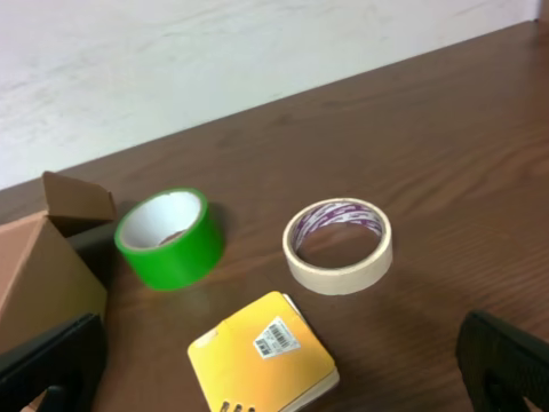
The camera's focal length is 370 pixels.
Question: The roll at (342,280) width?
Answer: 8.6 centimetres.

